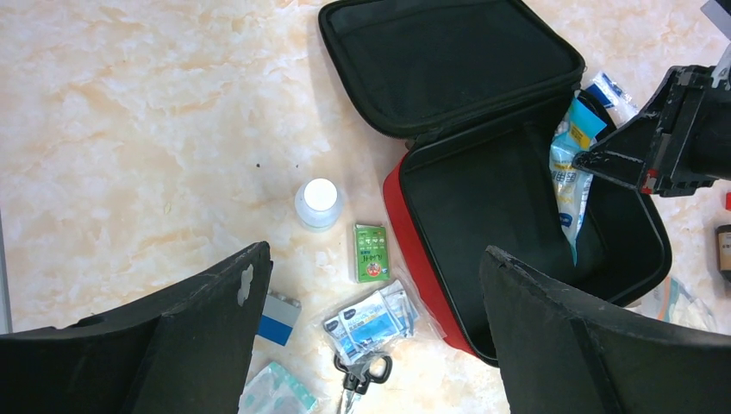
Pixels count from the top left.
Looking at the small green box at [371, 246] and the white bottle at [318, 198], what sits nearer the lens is the white bottle.
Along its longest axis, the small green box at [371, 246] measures 58 mm.
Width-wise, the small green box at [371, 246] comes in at 34 mm.
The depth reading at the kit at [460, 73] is 391 mm.
